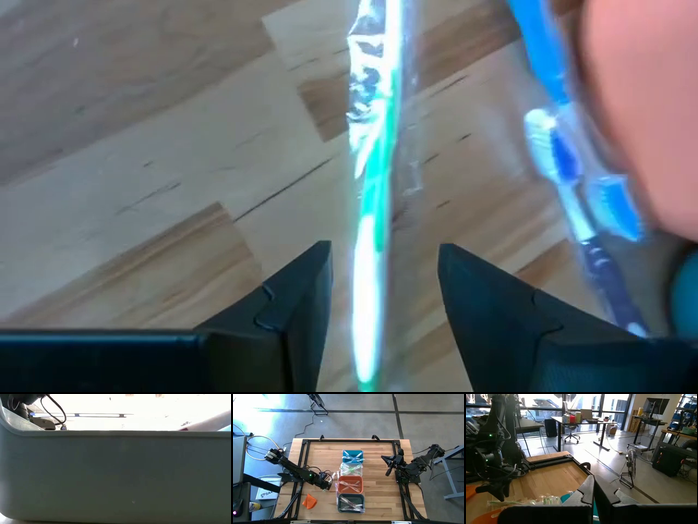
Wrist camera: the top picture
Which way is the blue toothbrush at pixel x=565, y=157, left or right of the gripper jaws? right
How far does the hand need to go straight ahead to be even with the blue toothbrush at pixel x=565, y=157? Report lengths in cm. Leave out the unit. 3.6
